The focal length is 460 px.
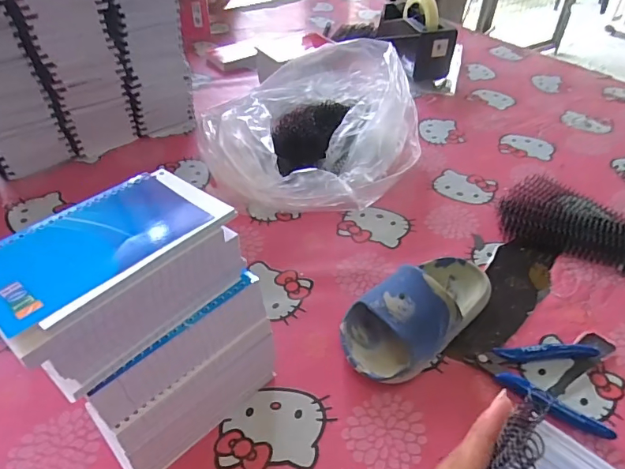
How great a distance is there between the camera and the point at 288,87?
2.215 ft

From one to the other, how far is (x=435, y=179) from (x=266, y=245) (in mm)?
263

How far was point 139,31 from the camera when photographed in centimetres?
62.3

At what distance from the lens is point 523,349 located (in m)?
0.42

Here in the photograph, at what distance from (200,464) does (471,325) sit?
0.27 meters

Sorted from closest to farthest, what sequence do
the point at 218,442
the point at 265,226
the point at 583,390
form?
the point at 218,442 < the point at 583,390 < the point at 265,226

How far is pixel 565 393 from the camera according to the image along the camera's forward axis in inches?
15.77

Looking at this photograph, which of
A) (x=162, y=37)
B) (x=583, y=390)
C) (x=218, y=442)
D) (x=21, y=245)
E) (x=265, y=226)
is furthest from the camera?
(x=162, y=37)

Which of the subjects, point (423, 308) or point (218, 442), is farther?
point (423, 308)

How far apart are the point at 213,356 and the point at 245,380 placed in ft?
0.18

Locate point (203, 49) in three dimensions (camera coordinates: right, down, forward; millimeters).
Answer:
(-234, -396, 984)

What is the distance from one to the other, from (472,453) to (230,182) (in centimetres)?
43.3

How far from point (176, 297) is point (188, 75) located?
0.50m

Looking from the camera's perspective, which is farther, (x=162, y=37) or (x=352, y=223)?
(x=162, y=37)

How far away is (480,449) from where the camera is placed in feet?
0.77

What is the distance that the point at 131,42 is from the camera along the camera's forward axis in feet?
2.04

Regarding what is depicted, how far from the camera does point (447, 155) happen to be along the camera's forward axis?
690 millimetres

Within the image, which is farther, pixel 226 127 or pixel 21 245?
pixel 226 127

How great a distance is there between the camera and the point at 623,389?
404mm

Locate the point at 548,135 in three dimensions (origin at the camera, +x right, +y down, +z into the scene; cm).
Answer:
(37.8, -15.9, 73.7)

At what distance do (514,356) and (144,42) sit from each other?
1.974ft

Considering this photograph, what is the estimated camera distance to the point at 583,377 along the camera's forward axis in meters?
0.41

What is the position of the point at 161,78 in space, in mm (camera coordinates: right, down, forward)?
(-222, -229, 674)
